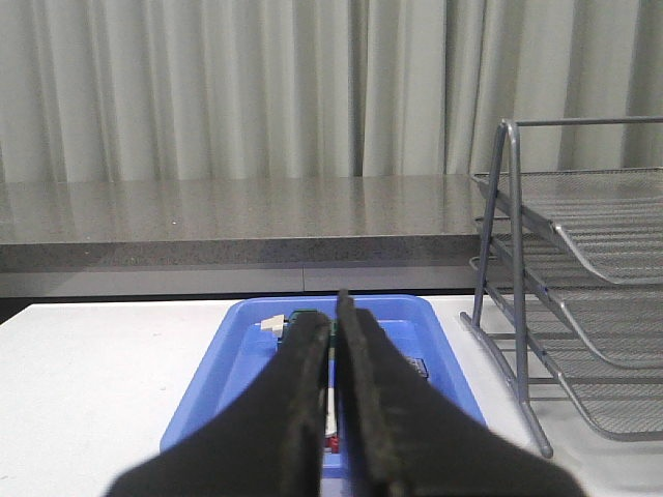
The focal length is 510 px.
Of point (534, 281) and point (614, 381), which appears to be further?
point (614, 381)

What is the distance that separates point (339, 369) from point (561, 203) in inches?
23.93

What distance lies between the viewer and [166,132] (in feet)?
4.28

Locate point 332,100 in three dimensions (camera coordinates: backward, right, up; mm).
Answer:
(-1251, 0, 306)

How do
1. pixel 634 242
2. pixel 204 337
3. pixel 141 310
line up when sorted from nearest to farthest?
pixel 634 242
pixel 204 337
pixel 141 310

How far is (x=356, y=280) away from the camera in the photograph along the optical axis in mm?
761

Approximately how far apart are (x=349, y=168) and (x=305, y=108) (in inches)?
7.23

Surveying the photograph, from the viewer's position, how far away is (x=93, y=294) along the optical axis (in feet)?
2.52

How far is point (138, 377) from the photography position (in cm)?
55.7

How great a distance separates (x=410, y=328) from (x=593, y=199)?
286 millimetres

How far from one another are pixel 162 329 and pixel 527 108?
1.02 m

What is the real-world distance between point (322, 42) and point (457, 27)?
0.32 meters

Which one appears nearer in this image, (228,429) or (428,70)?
(228,429)

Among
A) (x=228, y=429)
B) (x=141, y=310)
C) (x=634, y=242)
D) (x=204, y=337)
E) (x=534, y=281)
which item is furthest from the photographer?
(x=141, y=310)

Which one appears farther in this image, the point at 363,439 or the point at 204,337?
the point at 204,337

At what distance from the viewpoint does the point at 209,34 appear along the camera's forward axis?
1.23 meters

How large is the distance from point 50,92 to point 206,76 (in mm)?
387

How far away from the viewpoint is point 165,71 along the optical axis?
1253mm

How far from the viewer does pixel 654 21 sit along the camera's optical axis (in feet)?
3.93

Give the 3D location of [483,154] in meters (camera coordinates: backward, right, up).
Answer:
(-1.269, 0.376, 0.176)

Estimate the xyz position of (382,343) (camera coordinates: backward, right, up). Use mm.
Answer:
(-98, 10, -23)

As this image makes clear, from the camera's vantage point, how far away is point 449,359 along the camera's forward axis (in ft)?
1.68

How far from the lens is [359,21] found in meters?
1.22
